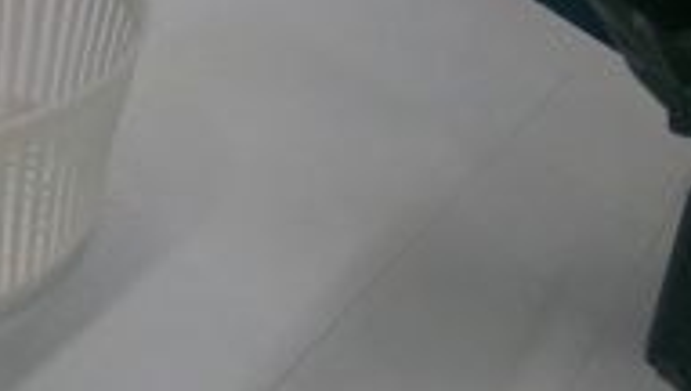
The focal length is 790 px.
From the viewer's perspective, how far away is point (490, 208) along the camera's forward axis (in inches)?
16.19

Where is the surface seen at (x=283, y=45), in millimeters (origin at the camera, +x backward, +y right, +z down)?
(-441, -35, -82)

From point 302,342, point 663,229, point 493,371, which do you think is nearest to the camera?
point 302,342

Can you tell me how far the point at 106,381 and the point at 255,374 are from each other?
57 millimetres

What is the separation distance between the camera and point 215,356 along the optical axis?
0.942 feet

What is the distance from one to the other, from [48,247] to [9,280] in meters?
0.018

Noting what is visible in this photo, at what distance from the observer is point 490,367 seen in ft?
1.108

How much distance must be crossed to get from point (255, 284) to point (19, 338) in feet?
0.322

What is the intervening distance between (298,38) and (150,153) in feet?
0.455

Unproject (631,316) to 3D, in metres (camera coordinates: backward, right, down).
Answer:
(-0.395, 0.133, 0.059)

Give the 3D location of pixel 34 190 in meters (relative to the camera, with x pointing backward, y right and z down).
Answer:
(-0.230, -0.095, -0.002)

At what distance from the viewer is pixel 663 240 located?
0.448m

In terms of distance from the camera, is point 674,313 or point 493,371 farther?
point 493,371

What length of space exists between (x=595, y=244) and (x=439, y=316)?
11.7 centimetres

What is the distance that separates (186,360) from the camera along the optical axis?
281mm

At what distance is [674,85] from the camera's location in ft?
1.053

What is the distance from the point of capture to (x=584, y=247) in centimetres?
41.8

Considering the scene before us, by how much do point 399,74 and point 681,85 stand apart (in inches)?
6.81

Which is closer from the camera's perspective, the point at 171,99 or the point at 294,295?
the point at 294,295

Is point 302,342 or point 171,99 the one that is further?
point 171,99

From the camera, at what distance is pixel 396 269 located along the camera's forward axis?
356 mm

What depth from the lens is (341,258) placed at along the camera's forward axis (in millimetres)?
347

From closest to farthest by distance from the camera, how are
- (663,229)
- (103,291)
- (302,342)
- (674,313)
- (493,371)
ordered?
1. (674,313)
2. (103,291)
3. (302,342)
4. (493,371)
5. (663,229)
